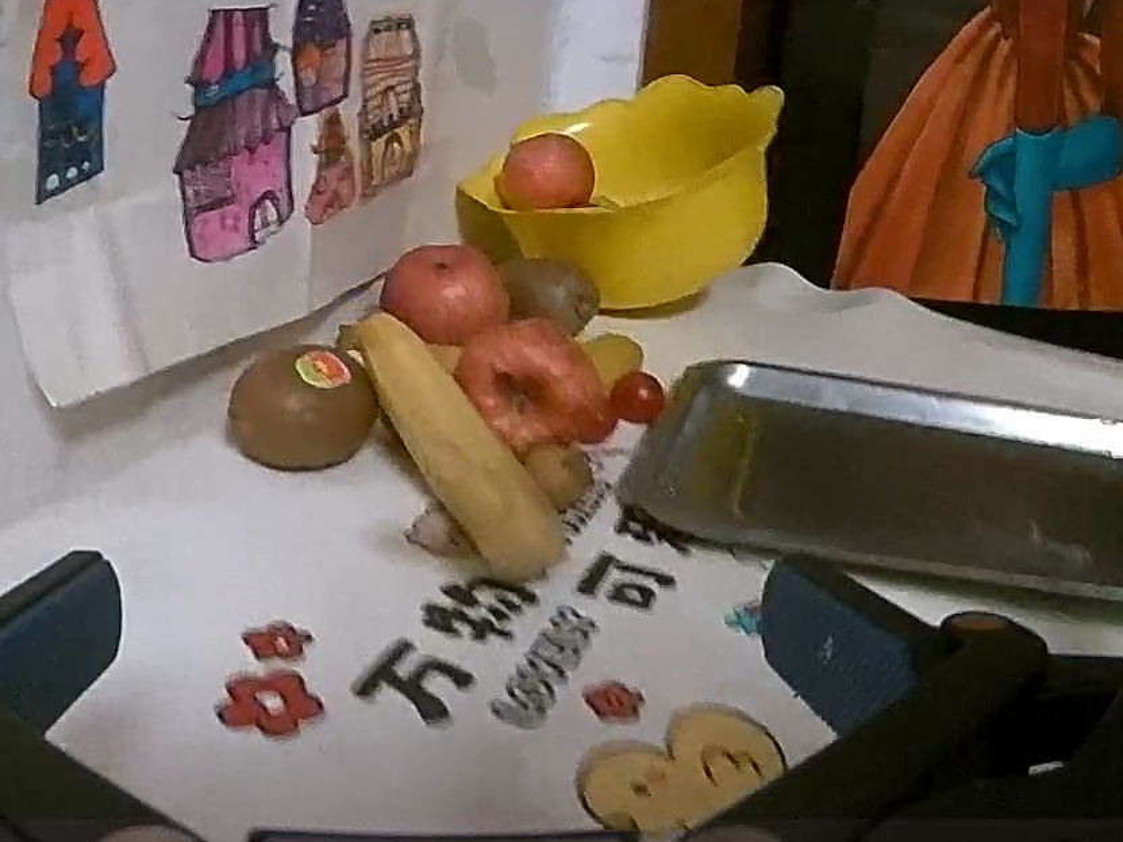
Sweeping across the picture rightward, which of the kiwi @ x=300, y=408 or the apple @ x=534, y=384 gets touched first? The kiwi
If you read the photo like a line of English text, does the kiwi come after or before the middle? Before
